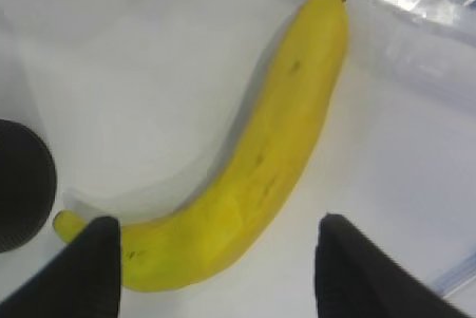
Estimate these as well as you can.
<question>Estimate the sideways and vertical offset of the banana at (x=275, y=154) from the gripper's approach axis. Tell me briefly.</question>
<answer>Move 2.9 cm right and 3.1 cm down.</answer>
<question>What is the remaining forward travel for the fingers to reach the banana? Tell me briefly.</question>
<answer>11.8 cm or so.</answer>
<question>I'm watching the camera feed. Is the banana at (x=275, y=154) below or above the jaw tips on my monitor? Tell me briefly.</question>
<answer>The banana at (x=275, y=154) appears above the jaw tips in the image.</answer>
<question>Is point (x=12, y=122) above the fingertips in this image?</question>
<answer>Yes.</answer>
